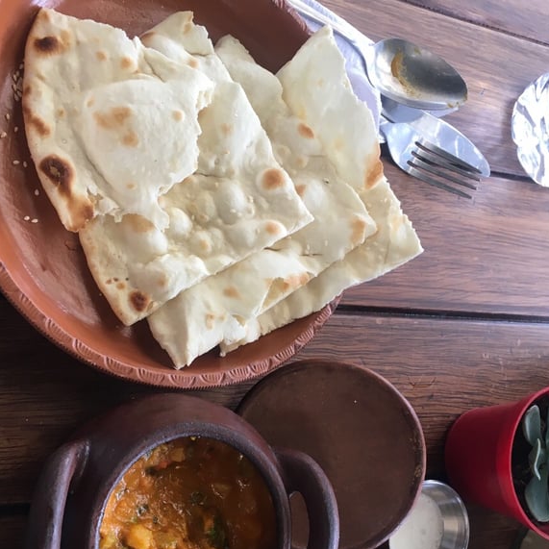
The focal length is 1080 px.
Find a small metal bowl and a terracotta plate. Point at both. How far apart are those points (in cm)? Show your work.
Small metal bowl: at (448, 538), depth ≈ 66.5 cm
Terracotta plate: at (345, 443), depth ≈ 62.9 cm
Difference across the image ≈ 9.0 cm
Depth difference = 66.5 - 62.9 = 3.6 cm
Total distance = √(difference across the image² + depth difference²) = √(9.0² + 3.6²) = 9.7 cm
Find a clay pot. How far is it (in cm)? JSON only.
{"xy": [87, 501], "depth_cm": 50.2}
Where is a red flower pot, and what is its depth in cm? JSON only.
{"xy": [493, 465], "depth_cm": 63.2}
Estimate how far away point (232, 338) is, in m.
0.562
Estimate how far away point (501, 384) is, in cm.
70.2
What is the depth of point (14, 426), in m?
0.562
